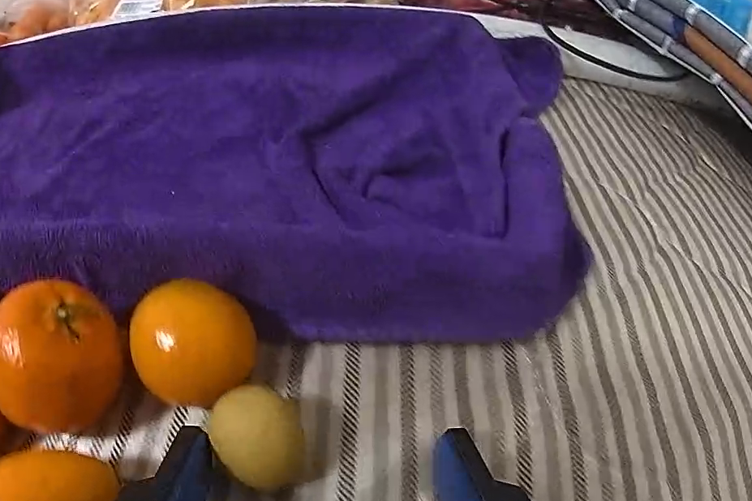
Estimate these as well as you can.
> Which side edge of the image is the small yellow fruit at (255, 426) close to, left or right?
left
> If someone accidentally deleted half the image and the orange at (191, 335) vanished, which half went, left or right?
left
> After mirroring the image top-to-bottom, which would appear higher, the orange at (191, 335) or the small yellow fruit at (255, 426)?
the small yellow fruit
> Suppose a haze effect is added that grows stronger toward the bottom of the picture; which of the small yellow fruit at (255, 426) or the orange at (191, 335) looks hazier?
the small yellow fruit
